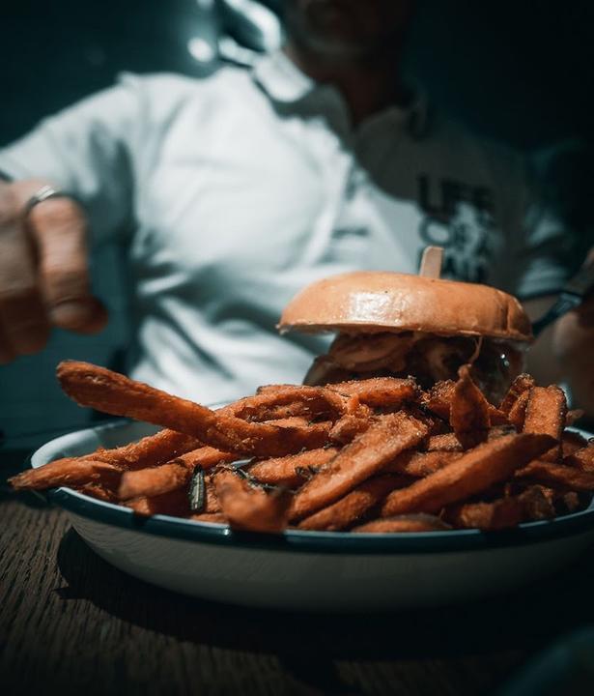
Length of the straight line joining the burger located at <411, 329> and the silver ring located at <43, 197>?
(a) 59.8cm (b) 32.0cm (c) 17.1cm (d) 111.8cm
(c) 17.1cm
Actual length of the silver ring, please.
1.9cm
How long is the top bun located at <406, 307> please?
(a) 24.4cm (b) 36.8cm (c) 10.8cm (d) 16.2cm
(c) 10.8cm
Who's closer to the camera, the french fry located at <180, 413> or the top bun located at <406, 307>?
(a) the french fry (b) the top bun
(a) the french fry
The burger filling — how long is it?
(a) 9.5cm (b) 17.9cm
(a) 9.5cm
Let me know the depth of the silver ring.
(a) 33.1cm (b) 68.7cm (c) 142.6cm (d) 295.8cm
(a) 33.1cm
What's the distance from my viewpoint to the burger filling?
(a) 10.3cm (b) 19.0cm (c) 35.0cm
(c) 35.0cm
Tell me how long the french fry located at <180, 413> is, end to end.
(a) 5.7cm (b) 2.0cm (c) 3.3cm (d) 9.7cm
(d) 9.7cm
